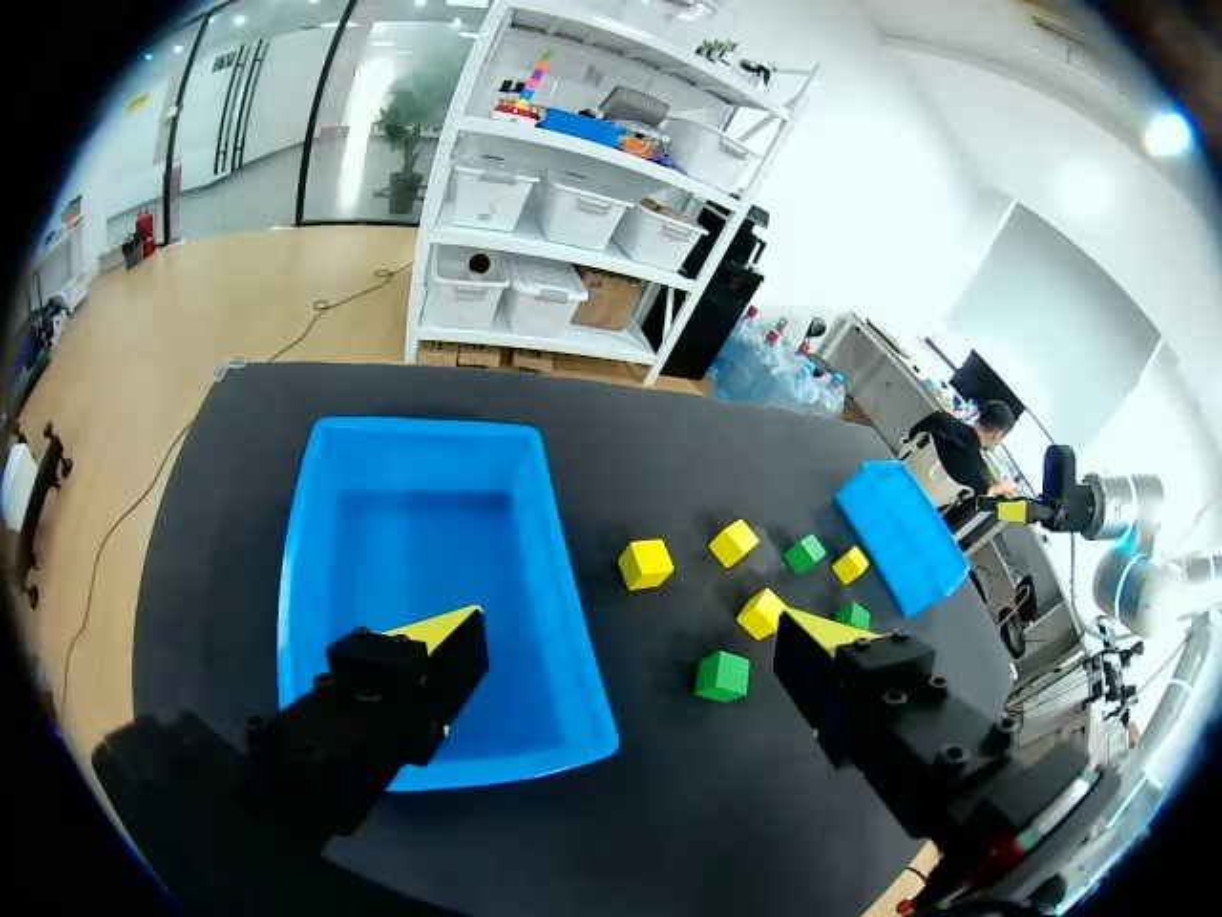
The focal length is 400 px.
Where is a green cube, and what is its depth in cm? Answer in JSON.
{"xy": [722, 677], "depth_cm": 26.0}
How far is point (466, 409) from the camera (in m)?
0.374
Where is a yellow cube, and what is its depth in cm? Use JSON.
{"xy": [646, 564], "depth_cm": 30.6}
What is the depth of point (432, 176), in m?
0.924
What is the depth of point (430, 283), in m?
1.282
